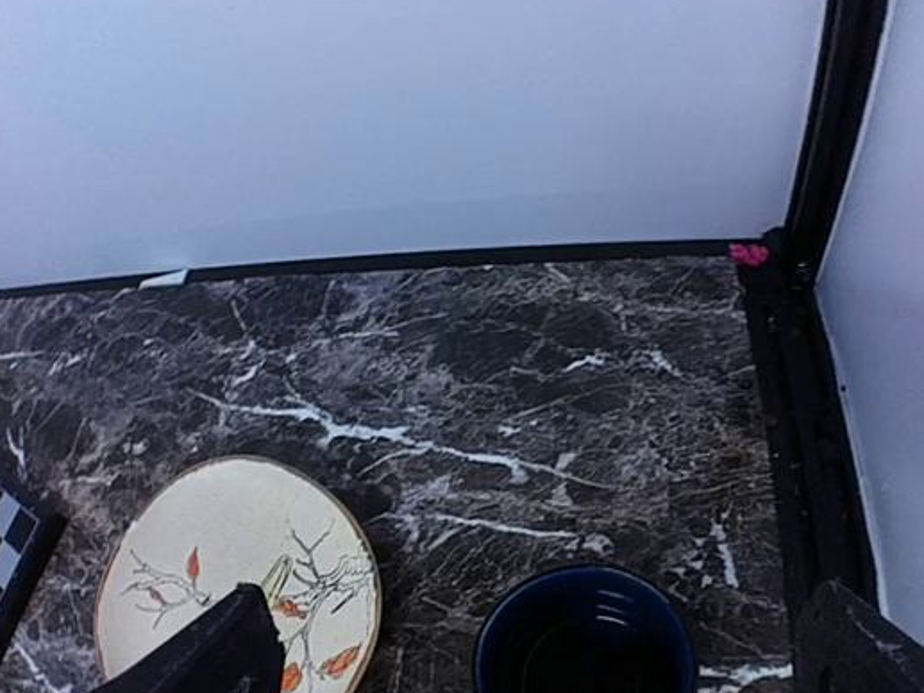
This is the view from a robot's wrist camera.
Figure out the three-component gripper-frame offset to the dark blue mug seen at column 585, row 658. [millimetres]

Head 24mm to the right, 181mm down and 111mm forward.

You're trying to reach the round beige plate seen at column 240, row 518. Move left or right?

Left.

How much farther forward along the gripper's axis is the round beige plate seen at column 240, row 518 than the fingertips? [millimetres]

That'd be 193mm.

